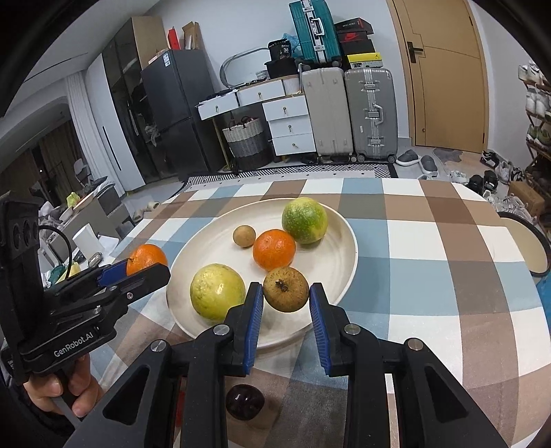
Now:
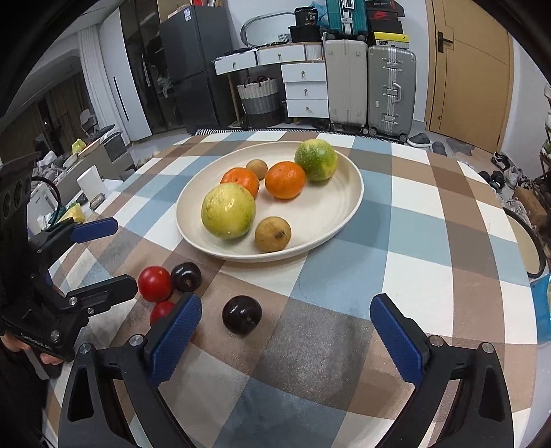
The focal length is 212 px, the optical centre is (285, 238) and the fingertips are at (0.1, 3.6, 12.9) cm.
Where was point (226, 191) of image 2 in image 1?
[213, 274]
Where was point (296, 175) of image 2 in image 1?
[284, 245]
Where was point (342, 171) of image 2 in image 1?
[334, 228]
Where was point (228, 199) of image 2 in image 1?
[217, 282]
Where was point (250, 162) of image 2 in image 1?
[237, 229]
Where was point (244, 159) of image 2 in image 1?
[231, 223]
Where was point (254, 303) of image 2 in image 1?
[255, 391]
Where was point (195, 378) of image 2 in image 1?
out of view
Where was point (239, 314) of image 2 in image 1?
[241, 403]
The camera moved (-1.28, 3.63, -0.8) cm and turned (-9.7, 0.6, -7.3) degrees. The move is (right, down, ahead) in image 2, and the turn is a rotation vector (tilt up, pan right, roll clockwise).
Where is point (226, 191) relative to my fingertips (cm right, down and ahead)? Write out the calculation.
Same point in image 1: (213, 274)
Lens distortion: too large to triangulate
Depth ≈ 17.3 cm
Right of the camera ≈ -5.1 cm
Down from the camera ≈ -4.0 cm
Offset = (right, down, depth) − fingertips = (-5.1, -4.0, 17.3) − (0.1, 3.6, 12.9) = (-5.2, -7.6, 4.4) cm
Between the fingers? no
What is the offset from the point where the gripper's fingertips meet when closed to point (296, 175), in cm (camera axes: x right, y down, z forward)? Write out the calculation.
Same point in image 1: (284, 245)
Lens distortion: small
Without the rotation = (284, 245) rotated by (9.7, -0.6, 7.3) degrees = (283, 209)
Shift in y = 209 − 175 = 34 px
Pixels from centre = 209 − 238 = -29 px
Depth = (focal length × move down − pixels from centre × move ahead) ÷ shift = (212 × 3.63 − (-29) × (-0.8)) ÷ 34 = (769.56 − 23.2) ÷ 34 = 746.36 ÷ 34 = 22.0 cm
Right of the camera ≈ 1.1 cm
Down from the camera ≈ -6.7 cm
Offset = (right, down, depth) − fingertips = (1.1, -6.7, 22.0) − (0.1, 3.6, 12.9) = (1.0, -10.3, 9.1) cm
Between the fingers? no
